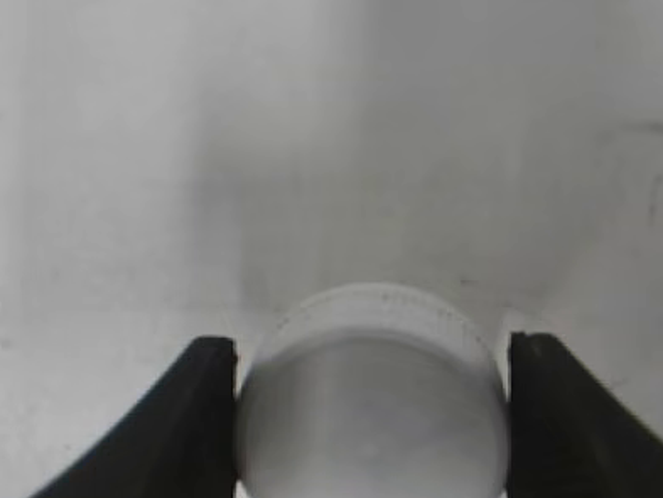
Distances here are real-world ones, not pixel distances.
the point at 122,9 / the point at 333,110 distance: 3.5 centimeters
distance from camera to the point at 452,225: 12.9 centimeters
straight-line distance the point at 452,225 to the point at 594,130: 2.6 centimeters
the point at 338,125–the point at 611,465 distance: 6.6 centimeters
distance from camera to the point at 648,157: 12.3 centimeters
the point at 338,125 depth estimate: 12.7 centimeters
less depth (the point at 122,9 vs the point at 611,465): The point at 611,465
